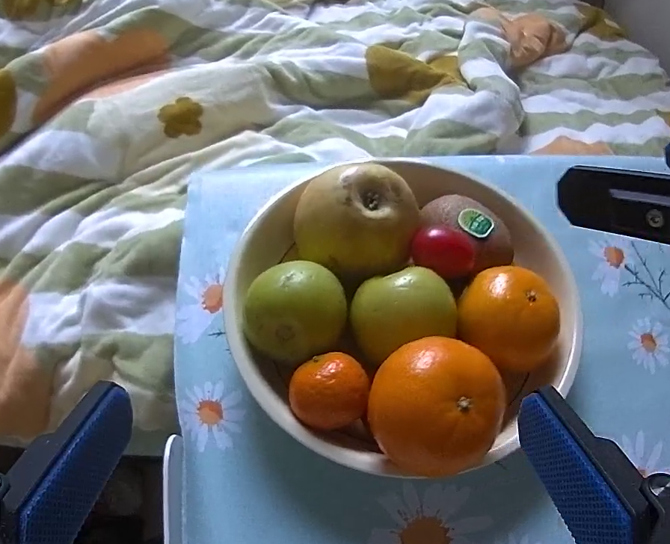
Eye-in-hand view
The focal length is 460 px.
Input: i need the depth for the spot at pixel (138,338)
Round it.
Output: 44 centimeters
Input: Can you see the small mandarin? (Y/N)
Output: Y
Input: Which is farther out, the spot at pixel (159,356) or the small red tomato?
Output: the spot at pixel (159,356)
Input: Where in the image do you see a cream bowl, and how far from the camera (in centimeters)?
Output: (567,277), 25 centimeters
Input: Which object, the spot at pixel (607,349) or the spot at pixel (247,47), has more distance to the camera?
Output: the spot at pixel (247,47)
